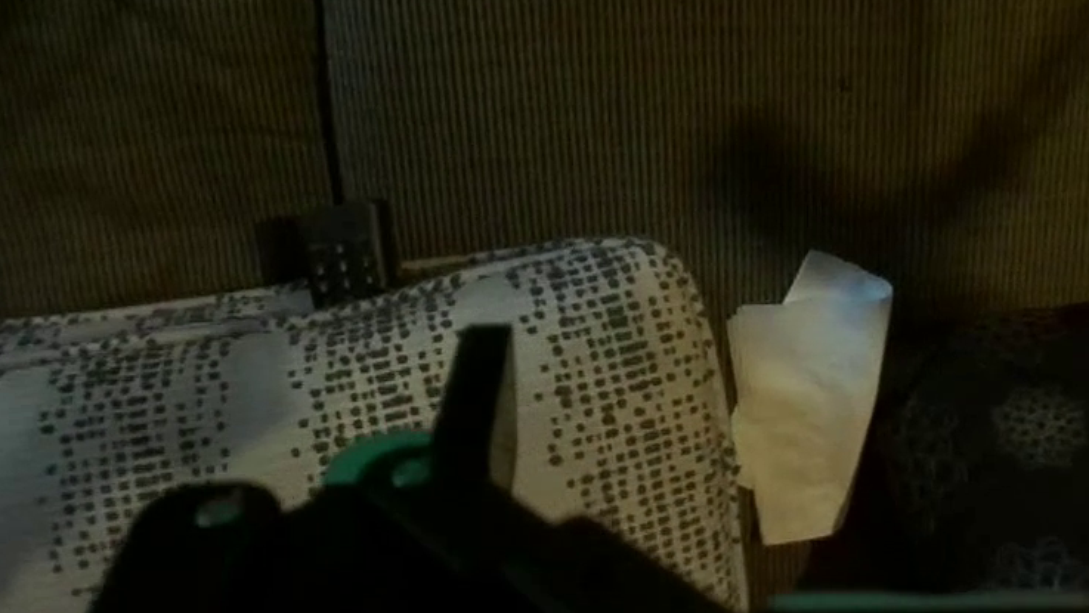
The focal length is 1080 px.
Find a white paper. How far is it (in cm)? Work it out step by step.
Pixel: (807, 343)
Endpoints: (772, 543), (819, 253)
Apparent size = sqrt((819 - 772)^2 + (543 - 253)^2) = 294 px
Real size ≈ 19.6 cm
Distance from the camera = focal length * real size / apparent size = 1080 * 19.6 / 294 = 72.0 cm
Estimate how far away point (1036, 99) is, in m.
0.67
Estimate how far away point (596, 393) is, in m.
0.54
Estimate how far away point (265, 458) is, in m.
0.52
